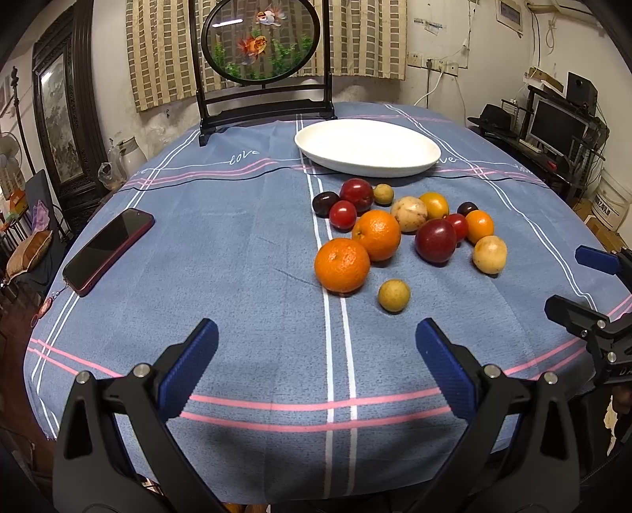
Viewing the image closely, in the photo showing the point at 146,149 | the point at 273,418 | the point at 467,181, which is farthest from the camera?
the point at 146,149

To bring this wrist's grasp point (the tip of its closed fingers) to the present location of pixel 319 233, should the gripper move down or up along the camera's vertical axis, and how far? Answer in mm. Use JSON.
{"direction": "up", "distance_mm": 52}

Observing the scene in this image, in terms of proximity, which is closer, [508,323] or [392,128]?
[508,323]

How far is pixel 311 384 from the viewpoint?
135mm

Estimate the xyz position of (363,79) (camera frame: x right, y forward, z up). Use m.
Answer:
(0.250, 1.036, 0.908)

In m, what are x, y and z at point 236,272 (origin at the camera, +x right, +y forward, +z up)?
(-0.073, 0.214, -0.021)

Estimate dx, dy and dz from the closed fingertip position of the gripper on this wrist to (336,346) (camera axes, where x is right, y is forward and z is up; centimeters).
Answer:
(1.5, 2.7, -3.1)

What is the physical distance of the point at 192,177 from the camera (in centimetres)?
36.4

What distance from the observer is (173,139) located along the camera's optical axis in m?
1.13

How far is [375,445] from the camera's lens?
99 millimetres

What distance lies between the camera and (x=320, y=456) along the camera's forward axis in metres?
0.10

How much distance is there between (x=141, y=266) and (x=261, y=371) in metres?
0.19

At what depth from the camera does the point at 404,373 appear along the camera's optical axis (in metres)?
0.14

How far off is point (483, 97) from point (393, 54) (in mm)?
715

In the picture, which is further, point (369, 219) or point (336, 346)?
point (369, 219)

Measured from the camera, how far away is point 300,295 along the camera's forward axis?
7.63 inches

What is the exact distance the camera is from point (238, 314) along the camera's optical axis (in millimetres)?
181

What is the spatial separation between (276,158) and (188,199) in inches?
6.81

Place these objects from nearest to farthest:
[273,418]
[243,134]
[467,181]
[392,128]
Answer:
1. [273,418]
2. [467,181]
3. [392,128]
4. [243,134]

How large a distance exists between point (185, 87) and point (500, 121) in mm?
1706

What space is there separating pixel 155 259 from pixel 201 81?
0.52m

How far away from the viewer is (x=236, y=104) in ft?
3.52

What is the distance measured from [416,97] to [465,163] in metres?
1.04

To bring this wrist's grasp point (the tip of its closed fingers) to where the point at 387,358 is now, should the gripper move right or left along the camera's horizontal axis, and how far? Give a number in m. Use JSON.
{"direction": "right", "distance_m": 0.048}

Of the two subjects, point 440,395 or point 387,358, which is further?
point 387,358

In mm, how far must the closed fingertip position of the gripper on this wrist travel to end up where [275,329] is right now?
56

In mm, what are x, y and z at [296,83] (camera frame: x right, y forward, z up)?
(-101, 1036, 862)
